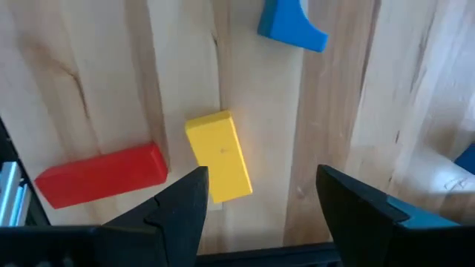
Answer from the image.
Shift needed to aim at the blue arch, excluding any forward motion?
right: 1.4 cm, up: 6.3 cm

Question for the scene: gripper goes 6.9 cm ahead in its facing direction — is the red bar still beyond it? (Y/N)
N

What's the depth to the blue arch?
~12.3 cm

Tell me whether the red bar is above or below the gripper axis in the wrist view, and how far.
down: 2.5 cm

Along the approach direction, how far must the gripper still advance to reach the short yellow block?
~4.5 cm

